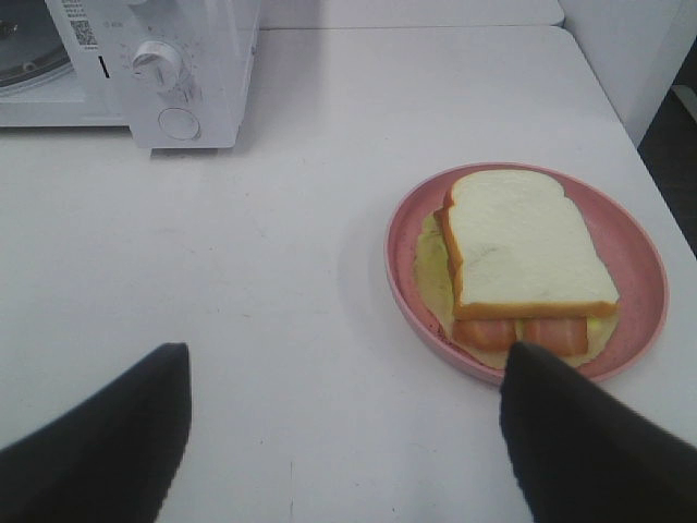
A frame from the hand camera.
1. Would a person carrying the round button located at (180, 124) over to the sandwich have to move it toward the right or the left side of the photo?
Right.
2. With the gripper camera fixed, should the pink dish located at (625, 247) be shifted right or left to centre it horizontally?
Left.
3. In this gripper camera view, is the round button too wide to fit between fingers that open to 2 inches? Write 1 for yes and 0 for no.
0
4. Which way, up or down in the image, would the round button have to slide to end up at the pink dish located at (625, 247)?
Down.
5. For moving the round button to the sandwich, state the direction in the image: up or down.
Down.
